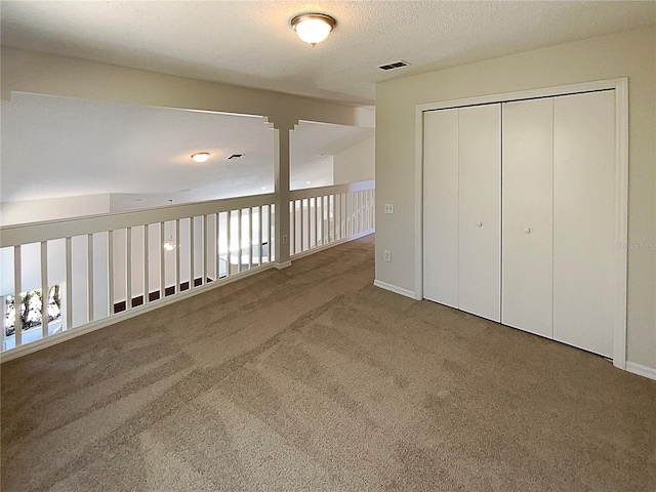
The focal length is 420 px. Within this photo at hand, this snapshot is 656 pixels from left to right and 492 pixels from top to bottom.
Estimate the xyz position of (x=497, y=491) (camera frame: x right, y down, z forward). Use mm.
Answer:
(684, 990, 1690)

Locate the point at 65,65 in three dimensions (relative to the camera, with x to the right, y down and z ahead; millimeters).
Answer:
(-1865, -1283, 2975)

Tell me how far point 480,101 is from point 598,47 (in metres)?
0.85

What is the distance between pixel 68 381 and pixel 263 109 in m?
3.24

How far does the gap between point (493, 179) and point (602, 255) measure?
37.6 inches

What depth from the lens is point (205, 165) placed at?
6172mm

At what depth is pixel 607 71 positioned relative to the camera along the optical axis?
2629 millimetres

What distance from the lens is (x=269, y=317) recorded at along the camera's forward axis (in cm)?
359

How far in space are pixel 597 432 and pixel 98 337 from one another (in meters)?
3.26

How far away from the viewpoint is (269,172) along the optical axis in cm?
788

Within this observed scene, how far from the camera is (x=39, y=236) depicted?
9.68 ft

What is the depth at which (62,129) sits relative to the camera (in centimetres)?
381

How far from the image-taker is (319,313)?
12.0ft

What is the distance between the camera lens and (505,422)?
213 centimetres

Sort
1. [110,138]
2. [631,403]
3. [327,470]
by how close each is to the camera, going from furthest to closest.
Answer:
1. [110,138]
2. [631,403]
3. [327,470]

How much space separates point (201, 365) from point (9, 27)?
7.45 feet

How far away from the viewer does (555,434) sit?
6.70ft

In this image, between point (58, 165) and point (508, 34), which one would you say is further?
point (58, 165)

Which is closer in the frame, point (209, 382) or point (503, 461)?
point (503, 461)

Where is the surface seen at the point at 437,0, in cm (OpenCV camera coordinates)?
(55, -124, 211)

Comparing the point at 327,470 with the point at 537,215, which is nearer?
the point at 327,470

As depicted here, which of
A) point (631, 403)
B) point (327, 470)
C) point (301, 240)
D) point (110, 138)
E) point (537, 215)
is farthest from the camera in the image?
point (301, 240)

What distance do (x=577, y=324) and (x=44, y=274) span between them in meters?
3.81
